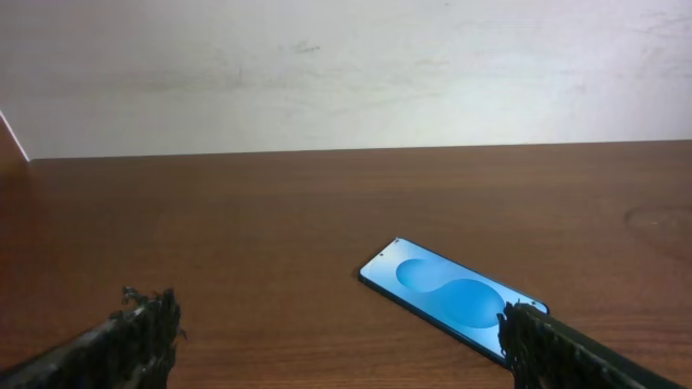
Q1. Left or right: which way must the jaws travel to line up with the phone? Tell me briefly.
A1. Right.

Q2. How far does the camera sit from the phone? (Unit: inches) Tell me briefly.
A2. It's 12.4 inches away.

